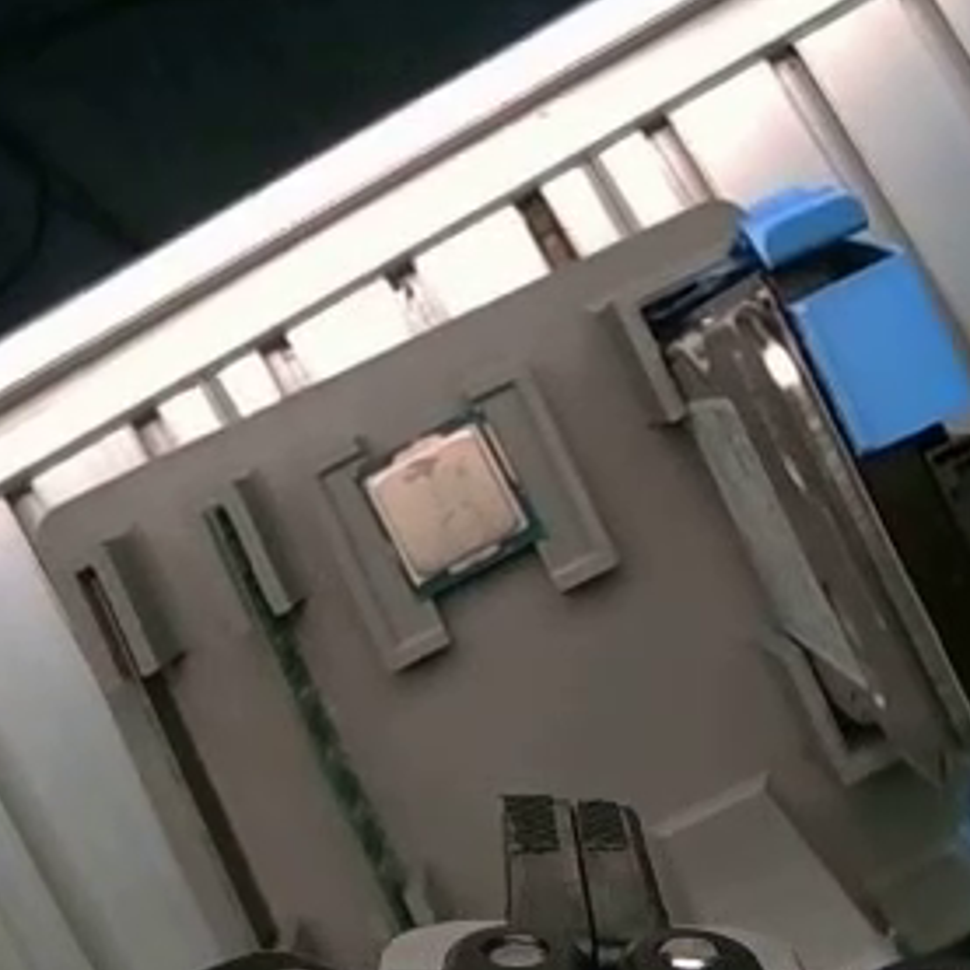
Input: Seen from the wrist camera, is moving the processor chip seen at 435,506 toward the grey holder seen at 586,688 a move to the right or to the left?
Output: right
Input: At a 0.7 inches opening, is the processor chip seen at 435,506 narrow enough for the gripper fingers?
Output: no
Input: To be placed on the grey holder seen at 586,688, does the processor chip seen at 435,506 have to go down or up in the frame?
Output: down
